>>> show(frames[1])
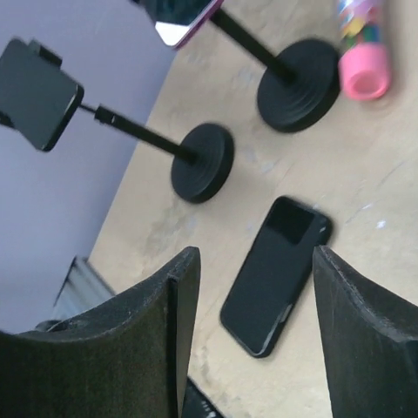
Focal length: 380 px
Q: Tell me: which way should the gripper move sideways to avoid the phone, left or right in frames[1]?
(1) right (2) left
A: 2
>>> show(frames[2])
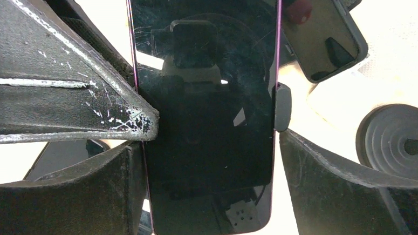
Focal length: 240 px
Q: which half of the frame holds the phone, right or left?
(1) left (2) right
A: 2
